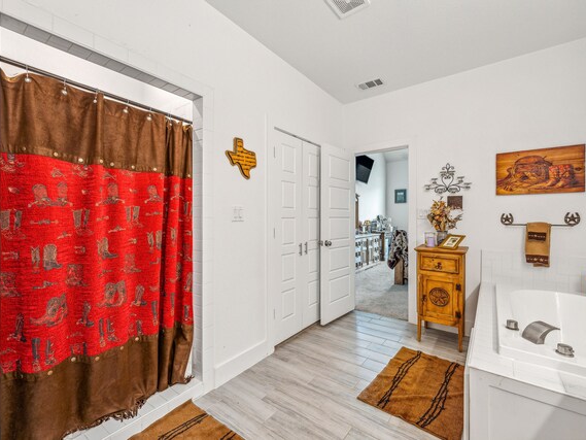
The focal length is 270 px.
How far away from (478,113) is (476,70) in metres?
0.45

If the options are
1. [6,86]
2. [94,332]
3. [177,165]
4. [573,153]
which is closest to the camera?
[6,86]

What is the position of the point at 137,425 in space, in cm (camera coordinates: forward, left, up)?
(160, 90, -118)

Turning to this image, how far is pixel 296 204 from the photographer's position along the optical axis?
9.30 feet

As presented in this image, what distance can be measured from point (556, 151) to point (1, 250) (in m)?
3.88

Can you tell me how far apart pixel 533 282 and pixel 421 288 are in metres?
0.96

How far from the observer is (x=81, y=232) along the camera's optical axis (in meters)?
1.51

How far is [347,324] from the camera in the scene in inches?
125

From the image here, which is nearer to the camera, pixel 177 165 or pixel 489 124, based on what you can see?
pixel 177 165

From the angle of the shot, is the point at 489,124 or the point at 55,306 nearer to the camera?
the point at 55,306

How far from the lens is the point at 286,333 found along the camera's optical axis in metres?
2.74

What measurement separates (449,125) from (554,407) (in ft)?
8.62

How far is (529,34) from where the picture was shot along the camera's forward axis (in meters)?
2.24

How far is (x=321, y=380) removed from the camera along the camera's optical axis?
6.88 ft

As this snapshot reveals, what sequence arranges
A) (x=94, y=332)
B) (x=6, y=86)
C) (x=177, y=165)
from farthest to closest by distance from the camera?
(x=177, y=165), (x=94, y=332), (x=6, y=86)

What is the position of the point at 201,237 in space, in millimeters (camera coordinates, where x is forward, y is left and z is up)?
(1933, 640, -123)

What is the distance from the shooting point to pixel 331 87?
126 inches

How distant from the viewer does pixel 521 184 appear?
2.53 metres

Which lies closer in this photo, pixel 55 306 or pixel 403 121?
pixel 55 306

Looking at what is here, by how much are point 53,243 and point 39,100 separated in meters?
0.70

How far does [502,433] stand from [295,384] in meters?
1.30

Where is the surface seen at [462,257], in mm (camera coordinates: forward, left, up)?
(2507, -1577, -343)

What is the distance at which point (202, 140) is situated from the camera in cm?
194
